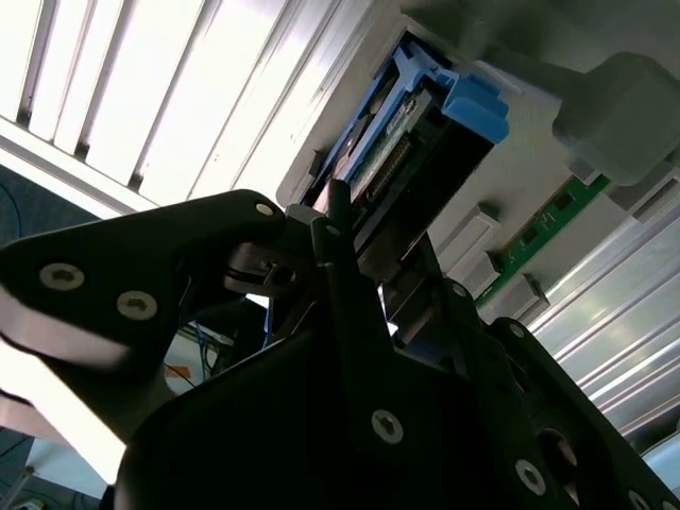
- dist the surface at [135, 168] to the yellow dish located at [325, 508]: Not in this picture.
- slats position in the image: [160, 96]
